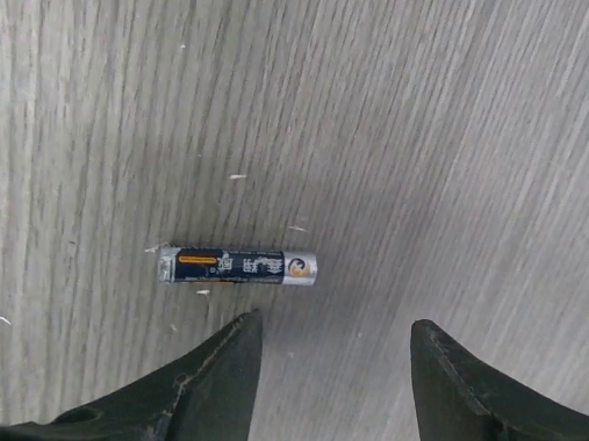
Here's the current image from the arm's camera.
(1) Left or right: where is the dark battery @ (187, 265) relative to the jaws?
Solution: left
